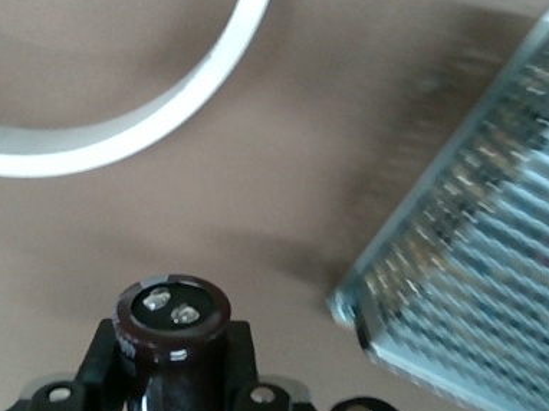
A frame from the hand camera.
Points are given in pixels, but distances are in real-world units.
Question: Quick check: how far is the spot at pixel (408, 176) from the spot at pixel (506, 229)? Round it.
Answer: The distance of the spot at pixel (408, 176) from the spot at pixel (506, 229) is about 4 cm.

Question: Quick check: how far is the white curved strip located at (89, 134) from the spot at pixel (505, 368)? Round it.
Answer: The distance of the white curved strip located at (89, 134) from the spot at pixel (505, 368) is about 15 cm.

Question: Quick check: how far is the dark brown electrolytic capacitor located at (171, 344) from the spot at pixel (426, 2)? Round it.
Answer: The distance of the dark brown electrolytic capacitor located at (171, 344) from the spot at pixel (426, 2) is about 12 cm.

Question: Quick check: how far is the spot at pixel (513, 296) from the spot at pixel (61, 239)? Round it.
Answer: The distance of the spot at pixel (513, 296) from the spot at pixel (61, 239) is about 15 cm.

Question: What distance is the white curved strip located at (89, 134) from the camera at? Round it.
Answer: From where the picture was taken, the white curved strip located at (89, 134) is about 18 cm away.

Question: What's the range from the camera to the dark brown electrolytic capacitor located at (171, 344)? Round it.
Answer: The estimated depth of the dark brown electrolytic capacitor located at (171, 344) from the camera is 13 cm.

